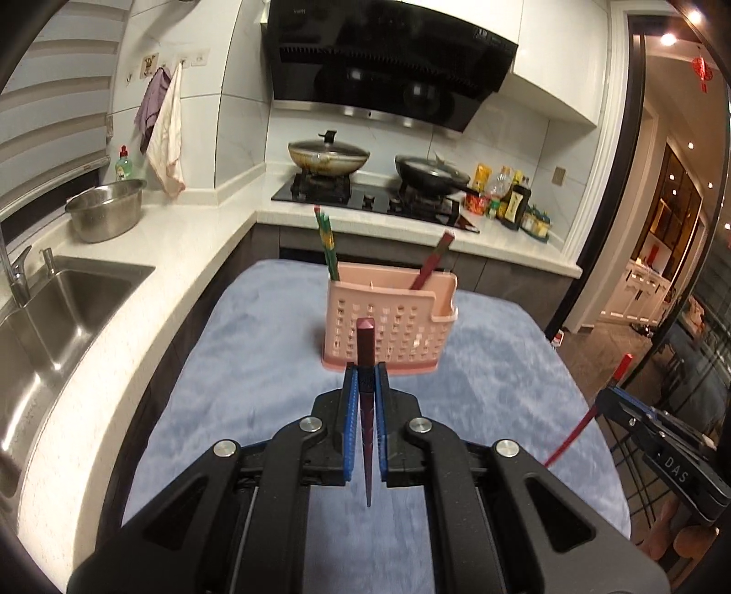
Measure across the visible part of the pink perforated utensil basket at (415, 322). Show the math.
Physical size ≈ 18.0 cm
Edge pixels: (326, 315), (452, 326)
Size in pixels = sqrt((452 - 326)^2 + (326 - 315)^2) = 126 px
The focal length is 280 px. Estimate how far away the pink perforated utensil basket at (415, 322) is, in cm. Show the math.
Depth = focal length * physical size / size in pixels = 280 * 18.0 / 126 = 40.0 cm
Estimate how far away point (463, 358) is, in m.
0.462
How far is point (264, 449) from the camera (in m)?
0.068
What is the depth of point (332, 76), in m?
0.888
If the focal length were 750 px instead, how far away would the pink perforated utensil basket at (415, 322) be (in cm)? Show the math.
Depth = focal length * physical size / size in pixels = 750 * 18.0 / 126 = 107.1 cm
